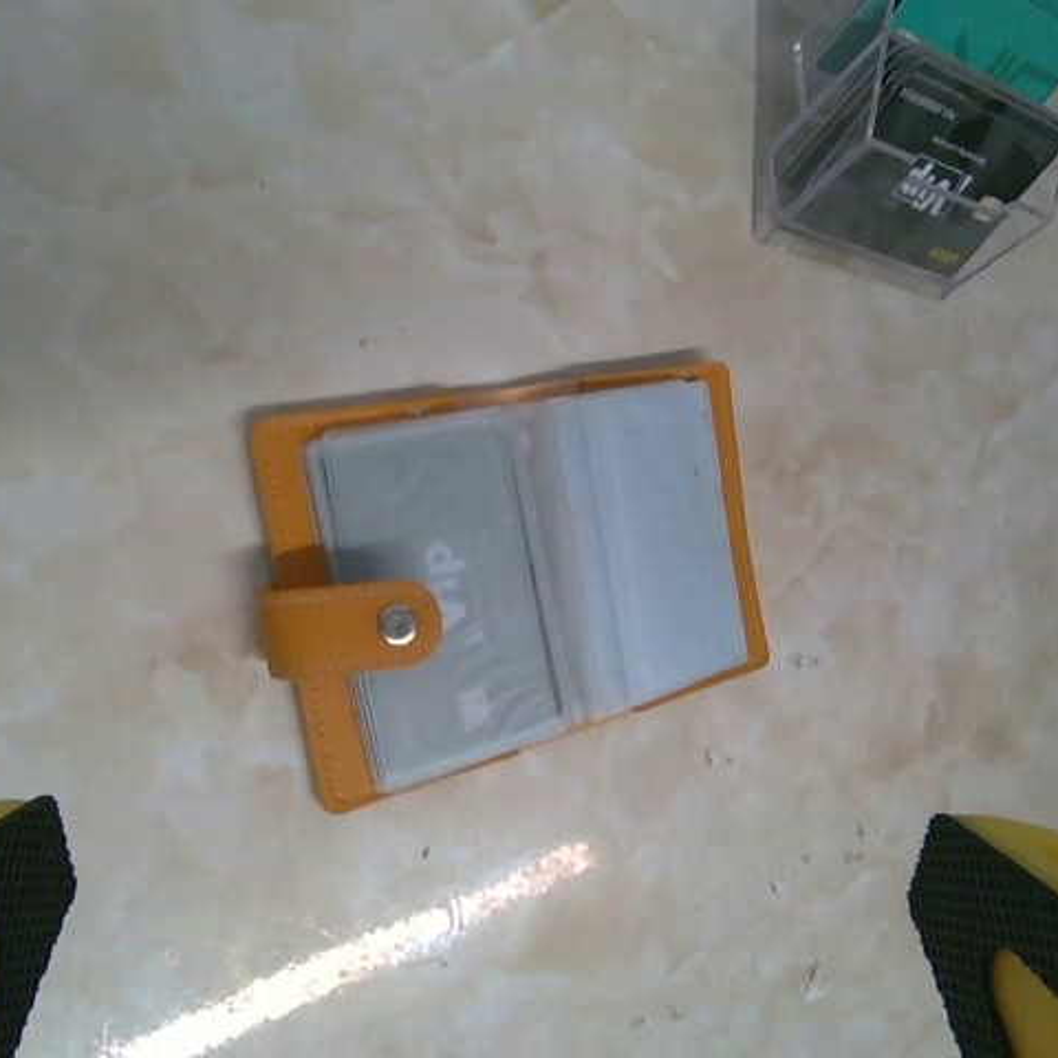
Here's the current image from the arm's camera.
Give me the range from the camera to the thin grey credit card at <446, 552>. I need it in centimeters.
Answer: 23.4 cm
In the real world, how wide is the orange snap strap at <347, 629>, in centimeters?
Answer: 2.1 cm
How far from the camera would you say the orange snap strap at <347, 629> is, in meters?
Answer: 0.207 m
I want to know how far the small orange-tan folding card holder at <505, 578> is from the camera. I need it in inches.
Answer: 9.5 in
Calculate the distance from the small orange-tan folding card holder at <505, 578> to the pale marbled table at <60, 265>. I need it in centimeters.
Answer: 13.6 cm
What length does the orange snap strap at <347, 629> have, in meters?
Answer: 0.043 m
